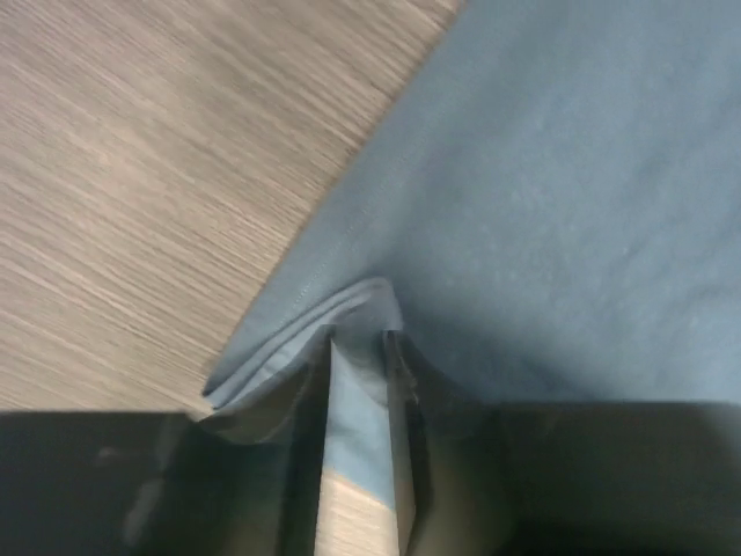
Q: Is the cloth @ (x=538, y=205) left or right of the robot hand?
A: right
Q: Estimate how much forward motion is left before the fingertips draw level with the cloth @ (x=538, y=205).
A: 0.064 metres
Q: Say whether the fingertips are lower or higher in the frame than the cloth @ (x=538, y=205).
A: lower
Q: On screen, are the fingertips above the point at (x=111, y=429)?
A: yes
